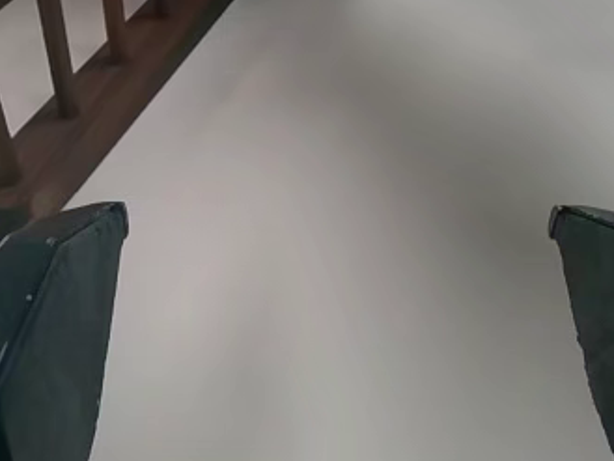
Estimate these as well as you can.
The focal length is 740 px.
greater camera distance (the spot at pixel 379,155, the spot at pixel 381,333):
the spot at pixel 379,155
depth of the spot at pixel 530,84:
30.7 centimeters
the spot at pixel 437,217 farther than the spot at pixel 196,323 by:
3.4 centimeters
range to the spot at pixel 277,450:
19.6 centimeters
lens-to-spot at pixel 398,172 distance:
26.6 centimeters
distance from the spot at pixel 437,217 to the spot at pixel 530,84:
9.2 centimeters
